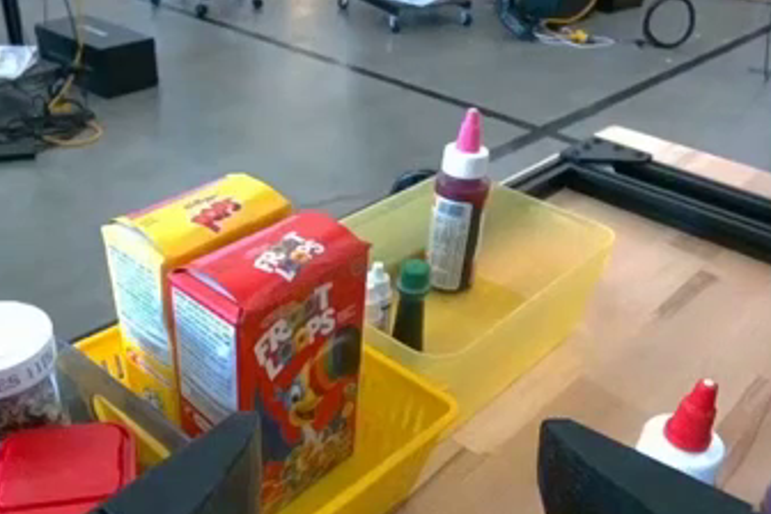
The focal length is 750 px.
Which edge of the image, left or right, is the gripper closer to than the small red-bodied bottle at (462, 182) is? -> left
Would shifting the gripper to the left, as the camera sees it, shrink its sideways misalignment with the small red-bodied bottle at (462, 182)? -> no
